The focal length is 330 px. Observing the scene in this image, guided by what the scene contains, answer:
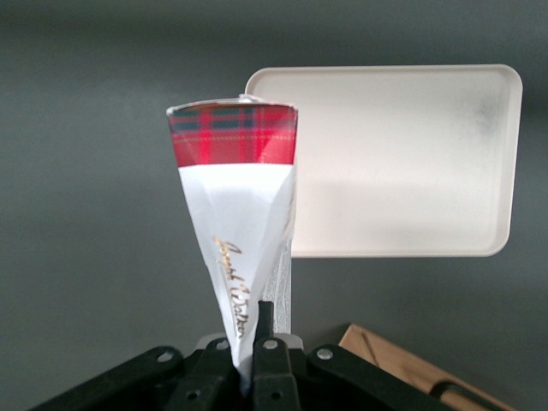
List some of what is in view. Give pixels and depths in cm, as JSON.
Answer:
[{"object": "red cookie box", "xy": [235, 206], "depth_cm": 11.2}, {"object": "tray", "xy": [402, 163], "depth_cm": 46.9}]

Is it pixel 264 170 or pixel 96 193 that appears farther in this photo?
pixel 96 193

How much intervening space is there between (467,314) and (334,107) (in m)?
0.370

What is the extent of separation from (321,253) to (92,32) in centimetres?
45.0

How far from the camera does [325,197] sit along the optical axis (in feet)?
1.576

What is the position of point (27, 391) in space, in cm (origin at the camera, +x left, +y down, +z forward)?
(41.1, 30.0, 54.8)

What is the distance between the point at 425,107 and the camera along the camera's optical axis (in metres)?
0.457

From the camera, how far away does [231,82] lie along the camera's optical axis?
0.463 metres

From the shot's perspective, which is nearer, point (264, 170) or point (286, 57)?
point (264, 170)

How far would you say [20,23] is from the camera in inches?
18.18

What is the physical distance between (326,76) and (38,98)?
414mm

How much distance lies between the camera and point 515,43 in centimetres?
44.2

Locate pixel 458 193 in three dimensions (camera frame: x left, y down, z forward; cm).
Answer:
(-26.0, -2.4, 47.3)

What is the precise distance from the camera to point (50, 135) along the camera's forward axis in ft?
1.587

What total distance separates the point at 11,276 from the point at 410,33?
0.693m

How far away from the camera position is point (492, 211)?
475 mm

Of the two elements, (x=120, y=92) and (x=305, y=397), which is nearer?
(x=305, y=397)

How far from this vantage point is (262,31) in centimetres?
45.2
